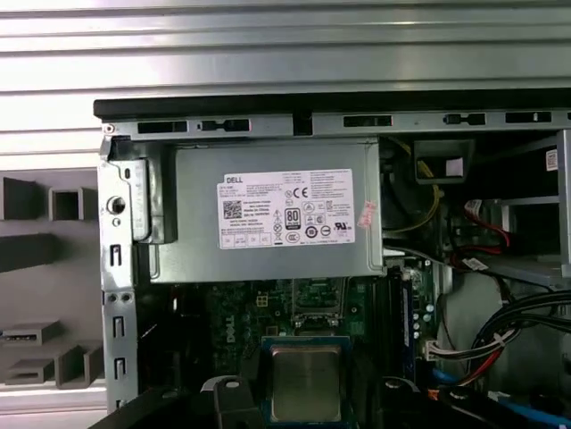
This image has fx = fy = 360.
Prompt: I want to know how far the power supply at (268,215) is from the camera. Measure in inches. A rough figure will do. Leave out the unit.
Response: 8

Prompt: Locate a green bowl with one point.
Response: not in the image

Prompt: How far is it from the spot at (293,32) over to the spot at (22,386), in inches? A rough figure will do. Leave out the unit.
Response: 18

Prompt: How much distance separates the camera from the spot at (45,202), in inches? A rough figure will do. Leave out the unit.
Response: 14

